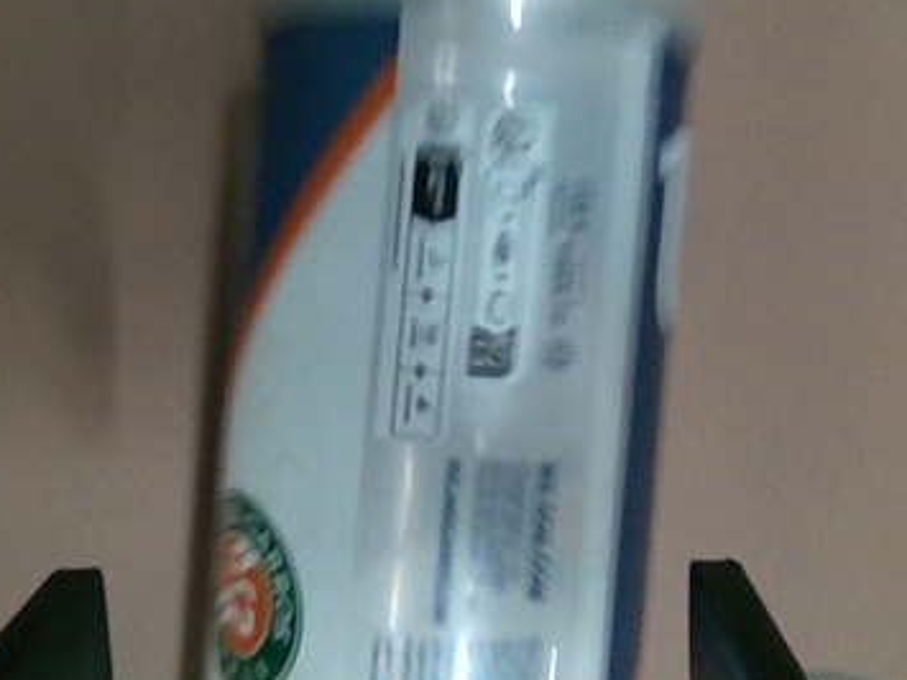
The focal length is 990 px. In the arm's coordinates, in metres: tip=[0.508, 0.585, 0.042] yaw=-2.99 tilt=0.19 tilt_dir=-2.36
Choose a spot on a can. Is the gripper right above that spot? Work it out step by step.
Can: at (440, 446)
Going straight down, the gripper lands at: (401, 586)
Gap right in the picture: about 0.003 m
Gap up in the picture: about 0.029 m
Picture right, in the arm's axes = (cos(yaw), sin(yaw)) = (cos(-2.99), sin(-2.99)) = (-0.989, -0.151)
Picture up, in the arm's axes = (-sin(yaw), cos(yaw)) = (0.151, -0.989)
Move = gap right * picture right + gap up * picture up = 0.003 * (-0.989, -0.151) + 0.029 * (0.151, -0.989) = (0.001, -0.029) m
Goal = tip + move = (0.508, 0.585) + (0.001, -0.029) = (0.509, 0.556) m
Distance to move = sqrt(0.001^2 + (-0.029)^2) = 0.029 m
Lined up (within 0.02 m)? 0.029 >= 0.02, so no
